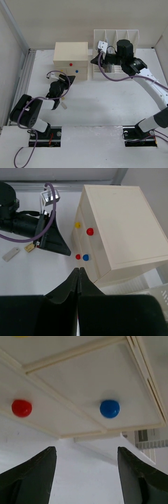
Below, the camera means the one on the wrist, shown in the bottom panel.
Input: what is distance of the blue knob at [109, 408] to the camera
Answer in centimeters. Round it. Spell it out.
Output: Seventeen centimetres
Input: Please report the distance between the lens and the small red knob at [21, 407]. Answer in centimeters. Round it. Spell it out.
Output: Eighteen centimetres
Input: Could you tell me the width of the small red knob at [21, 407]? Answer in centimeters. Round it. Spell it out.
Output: Two centimetres
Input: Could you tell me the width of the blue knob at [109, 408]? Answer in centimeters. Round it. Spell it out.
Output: Two centimetres
